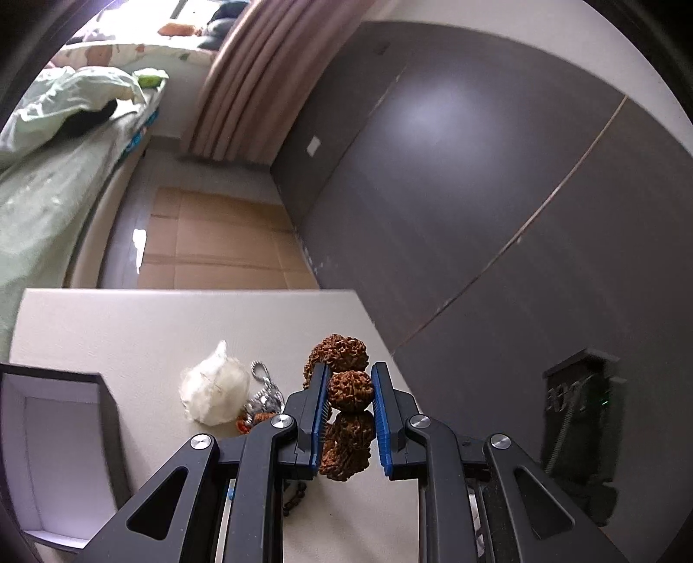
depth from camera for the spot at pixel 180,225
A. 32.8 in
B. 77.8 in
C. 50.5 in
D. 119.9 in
A
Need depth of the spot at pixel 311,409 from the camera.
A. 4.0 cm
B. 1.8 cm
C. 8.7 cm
C
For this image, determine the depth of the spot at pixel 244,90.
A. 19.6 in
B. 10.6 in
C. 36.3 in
C
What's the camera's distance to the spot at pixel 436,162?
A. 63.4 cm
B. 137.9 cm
A
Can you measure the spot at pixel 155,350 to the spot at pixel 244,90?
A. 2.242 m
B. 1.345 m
B
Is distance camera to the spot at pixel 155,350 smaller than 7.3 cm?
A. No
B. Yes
A
